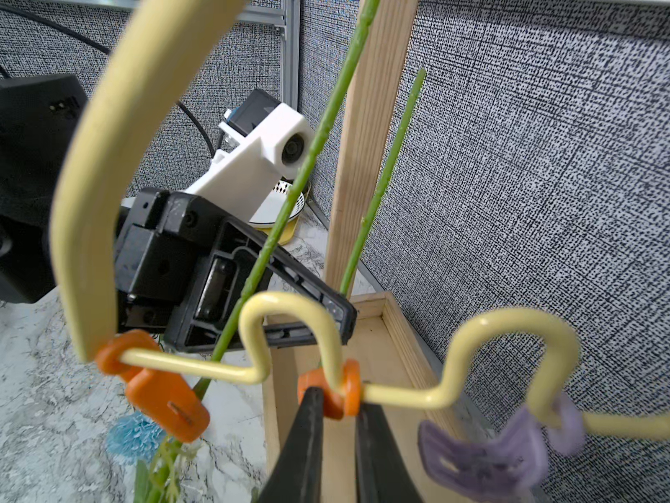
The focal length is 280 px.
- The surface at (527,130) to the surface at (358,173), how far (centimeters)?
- 19.7 cm
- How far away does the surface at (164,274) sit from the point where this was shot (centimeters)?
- 12.6 cm
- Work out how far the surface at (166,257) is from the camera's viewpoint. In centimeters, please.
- 12.4 cm
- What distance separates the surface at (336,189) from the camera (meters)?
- 0.325 m
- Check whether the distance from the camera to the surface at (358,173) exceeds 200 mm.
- Yes
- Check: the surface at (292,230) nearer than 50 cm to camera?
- No
